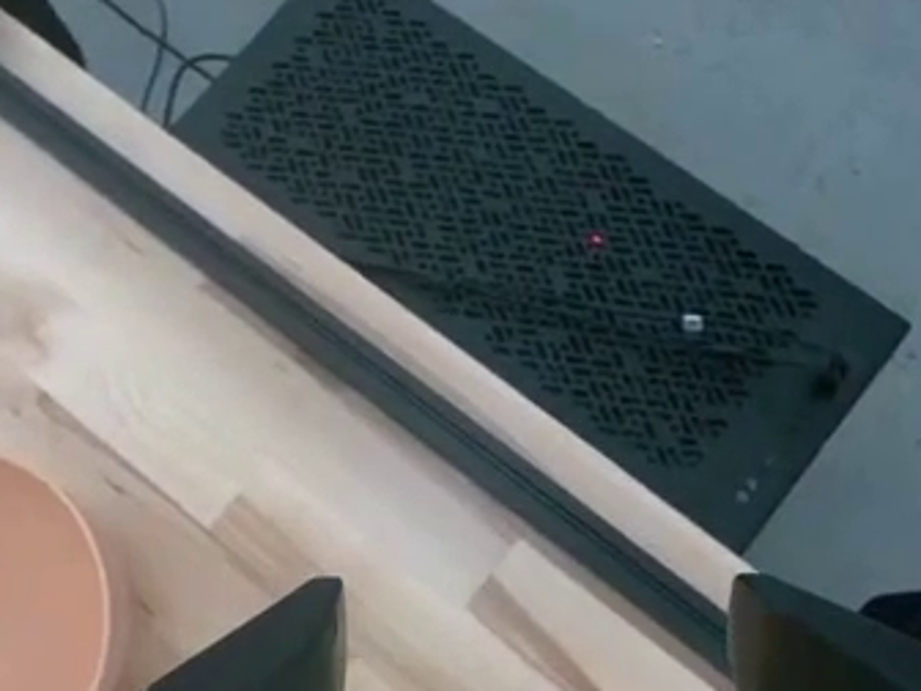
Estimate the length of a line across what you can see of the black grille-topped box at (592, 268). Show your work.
Real span: about 59.5 cm
Edge pixels: (266, 27), (824, 440)
Span in pixels = sqrt((824 - 266)^2 + (440 - 27)^2) = 694 px
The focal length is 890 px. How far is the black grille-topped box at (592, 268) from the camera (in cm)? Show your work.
Depth = focal length * real span / span in pixels = 890 * 59.5 / 694 = 76.3 cm
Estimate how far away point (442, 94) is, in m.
0.770
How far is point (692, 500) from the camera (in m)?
0.688
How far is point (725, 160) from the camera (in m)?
1.383
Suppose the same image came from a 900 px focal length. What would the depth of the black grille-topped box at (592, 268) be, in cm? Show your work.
Depth = focal length * real span / span in pixels = 900 * 59.5 / 694 = 77.2 cm
